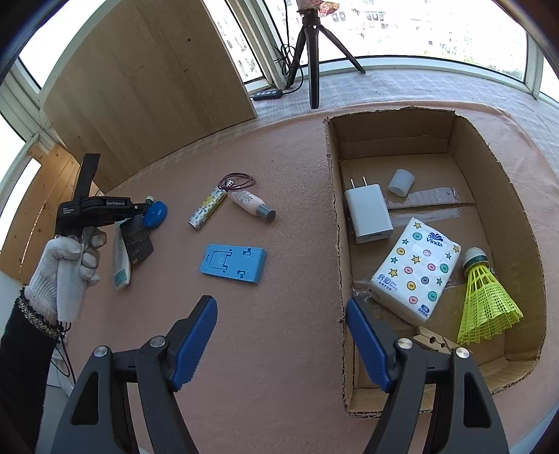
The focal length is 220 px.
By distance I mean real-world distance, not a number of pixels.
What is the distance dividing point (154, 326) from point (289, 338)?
18.4 cm

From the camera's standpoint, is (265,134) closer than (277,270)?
No

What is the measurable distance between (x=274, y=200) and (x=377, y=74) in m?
0.396

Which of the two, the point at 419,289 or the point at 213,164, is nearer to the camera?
the point at 419,289

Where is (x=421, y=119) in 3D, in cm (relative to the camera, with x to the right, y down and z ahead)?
(15.7, -13.7, 17.2)

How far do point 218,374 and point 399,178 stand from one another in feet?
0.895

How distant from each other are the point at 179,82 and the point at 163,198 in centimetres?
23.1

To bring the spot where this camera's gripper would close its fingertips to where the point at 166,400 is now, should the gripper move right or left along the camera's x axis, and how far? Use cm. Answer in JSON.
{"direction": "left", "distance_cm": 3.5}

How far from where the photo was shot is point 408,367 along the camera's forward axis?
5.6 centimetres

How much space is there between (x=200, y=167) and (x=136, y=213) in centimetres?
13.7

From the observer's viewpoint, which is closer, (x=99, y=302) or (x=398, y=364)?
(x=398, y=364)

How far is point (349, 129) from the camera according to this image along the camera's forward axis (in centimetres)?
20.5

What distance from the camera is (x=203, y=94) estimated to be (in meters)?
0.316

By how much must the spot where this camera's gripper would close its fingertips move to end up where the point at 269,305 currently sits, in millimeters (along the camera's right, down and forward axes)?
(-12, 23, 71)

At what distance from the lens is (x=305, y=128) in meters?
0.297

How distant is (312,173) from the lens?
0.832 feet

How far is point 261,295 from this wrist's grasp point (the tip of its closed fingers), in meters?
0.082

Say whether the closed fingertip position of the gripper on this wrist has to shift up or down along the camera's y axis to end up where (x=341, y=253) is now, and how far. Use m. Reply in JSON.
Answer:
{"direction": "up", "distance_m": 0.030}

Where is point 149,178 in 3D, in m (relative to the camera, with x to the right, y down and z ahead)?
(-0.299, -0.146, 0.411)

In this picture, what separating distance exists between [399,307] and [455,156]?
0.203 m

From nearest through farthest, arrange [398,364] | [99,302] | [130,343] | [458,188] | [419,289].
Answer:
[398,364] → [419,289] → [458,188] → [130,343] → [99,302]

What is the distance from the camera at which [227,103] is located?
0.337 m

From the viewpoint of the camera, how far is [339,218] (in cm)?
15.0

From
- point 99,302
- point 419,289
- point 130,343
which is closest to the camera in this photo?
point 419,289

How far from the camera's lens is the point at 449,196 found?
17.5 cm

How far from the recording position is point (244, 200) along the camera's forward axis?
24.3 cm

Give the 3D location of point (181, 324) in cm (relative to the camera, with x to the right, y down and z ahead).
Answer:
(-4.4, 3.7, 8.4)
